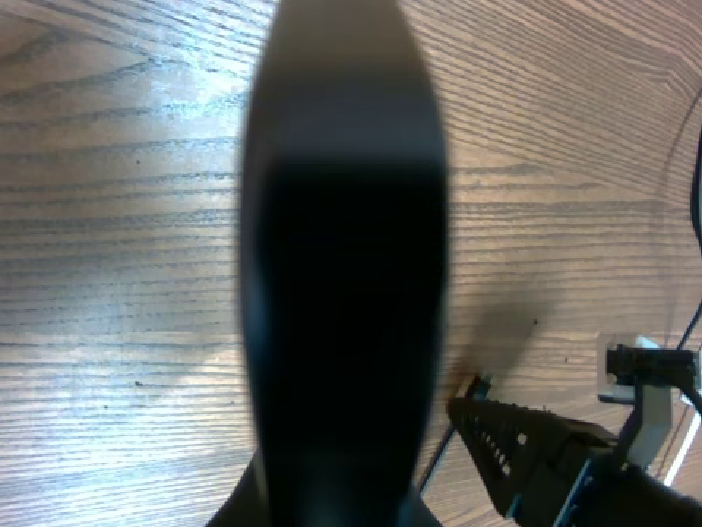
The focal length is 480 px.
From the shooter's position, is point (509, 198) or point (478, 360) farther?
point (478, 360)

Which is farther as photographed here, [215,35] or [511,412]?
[511,412]

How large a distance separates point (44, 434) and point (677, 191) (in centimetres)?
47.7

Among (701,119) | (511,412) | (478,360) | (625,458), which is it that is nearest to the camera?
(625,458)

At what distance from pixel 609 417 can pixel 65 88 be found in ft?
1.70

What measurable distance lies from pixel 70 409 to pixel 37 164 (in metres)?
0.11

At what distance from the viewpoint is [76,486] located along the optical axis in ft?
0.73

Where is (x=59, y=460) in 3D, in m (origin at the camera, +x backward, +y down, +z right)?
(-0.216, 0.092, -0.136)

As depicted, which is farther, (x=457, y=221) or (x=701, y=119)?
(x=701, y=119)

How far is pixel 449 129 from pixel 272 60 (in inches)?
4.23

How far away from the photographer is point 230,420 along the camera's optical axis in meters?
0.26

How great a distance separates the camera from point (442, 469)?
0.36 metres

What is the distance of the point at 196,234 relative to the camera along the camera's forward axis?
215mm

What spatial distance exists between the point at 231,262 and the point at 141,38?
101 mm

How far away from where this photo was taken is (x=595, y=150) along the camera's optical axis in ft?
1.10

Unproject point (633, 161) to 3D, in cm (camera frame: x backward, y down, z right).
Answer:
(-36.0, -7.6, 21.2)

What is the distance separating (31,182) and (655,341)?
525mm

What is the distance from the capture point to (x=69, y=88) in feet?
0.57

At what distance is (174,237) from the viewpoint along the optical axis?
0.21 metres

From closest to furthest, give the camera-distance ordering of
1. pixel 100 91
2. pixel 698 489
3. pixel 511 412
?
pixel 100 91 < pixel 511 412 < pixel 698 489

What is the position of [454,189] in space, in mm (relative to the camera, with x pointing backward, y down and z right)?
(-281, -43, 60)

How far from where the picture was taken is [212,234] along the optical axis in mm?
219

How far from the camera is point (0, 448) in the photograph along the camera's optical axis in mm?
201
